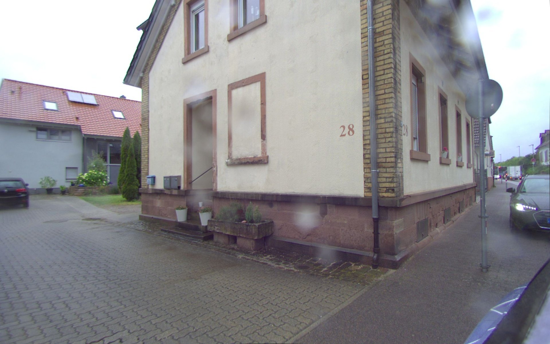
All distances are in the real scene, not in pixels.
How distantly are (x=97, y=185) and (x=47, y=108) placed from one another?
45.3ft

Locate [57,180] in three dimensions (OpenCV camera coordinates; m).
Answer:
(-18.15, 0.97, 24.11)

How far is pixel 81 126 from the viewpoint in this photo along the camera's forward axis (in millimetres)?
24657

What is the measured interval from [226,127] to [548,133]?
7509 centimetres

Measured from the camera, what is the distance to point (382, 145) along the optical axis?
4798 millimetres

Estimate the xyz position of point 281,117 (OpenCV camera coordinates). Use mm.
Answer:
(230, -1104, 6327)

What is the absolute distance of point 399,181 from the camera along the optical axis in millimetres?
4776

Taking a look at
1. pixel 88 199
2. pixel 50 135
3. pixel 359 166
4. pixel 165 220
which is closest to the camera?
pixel 359 166

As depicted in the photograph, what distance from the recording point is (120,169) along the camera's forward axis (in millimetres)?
17339

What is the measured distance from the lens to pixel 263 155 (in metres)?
6.59

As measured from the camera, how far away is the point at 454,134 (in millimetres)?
9286

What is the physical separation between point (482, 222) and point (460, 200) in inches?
51.3

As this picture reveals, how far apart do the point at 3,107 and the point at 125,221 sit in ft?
68.8

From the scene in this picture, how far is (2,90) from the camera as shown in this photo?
24284 mm

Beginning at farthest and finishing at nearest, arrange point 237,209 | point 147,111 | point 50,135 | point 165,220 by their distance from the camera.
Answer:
1. point 50,135
2. point 147,111
3. point 165,220
4. point 237,209

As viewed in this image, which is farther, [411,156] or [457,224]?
[457,224]

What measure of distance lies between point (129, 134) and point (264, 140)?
14273mm

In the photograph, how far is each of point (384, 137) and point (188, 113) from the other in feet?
20.1

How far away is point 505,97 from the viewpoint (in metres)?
4.24

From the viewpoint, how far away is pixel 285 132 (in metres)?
6.24

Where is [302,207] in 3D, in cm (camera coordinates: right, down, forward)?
(66, 76, 588)

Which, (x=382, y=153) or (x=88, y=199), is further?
(x=88, y=199)

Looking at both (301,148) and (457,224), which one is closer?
(301,148)
